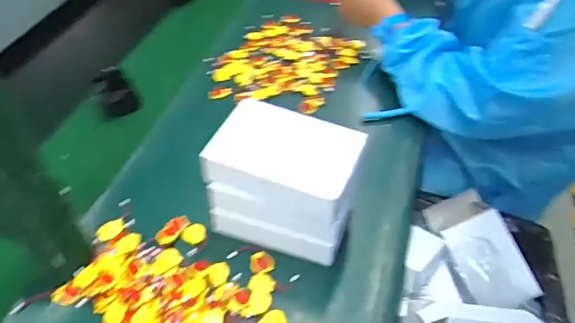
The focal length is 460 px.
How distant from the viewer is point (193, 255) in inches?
19.09

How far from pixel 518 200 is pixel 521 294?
0.864 feet

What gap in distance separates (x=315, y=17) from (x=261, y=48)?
0.157m

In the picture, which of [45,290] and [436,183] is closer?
[45,290]

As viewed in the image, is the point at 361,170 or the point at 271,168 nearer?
the point at 271,168

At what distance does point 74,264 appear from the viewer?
1.531ft

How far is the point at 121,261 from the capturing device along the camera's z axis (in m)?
0.471

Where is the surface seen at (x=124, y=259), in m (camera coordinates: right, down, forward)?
(-0.168, 0.101, 0.473)

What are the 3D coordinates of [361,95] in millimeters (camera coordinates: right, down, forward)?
(111, -99, 689)

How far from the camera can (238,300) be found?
456 mm

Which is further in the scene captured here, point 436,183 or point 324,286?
point 436,183

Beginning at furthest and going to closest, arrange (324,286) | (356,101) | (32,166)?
(356,101)
(324,286)
(32,166)

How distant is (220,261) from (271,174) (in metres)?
0.127

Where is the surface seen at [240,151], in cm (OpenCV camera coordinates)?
(-4.5, -0.9, 44.2)

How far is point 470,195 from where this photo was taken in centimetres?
73.1

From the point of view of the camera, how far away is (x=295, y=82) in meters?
0.704

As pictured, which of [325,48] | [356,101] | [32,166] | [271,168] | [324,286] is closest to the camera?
[32,166]

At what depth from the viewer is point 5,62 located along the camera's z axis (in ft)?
2.435

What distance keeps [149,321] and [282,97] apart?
1.221ft

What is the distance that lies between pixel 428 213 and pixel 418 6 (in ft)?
1.600

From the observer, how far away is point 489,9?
2.226 ft

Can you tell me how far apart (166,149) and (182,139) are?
28 millimetres

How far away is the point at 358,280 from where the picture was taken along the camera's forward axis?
1.569 feet
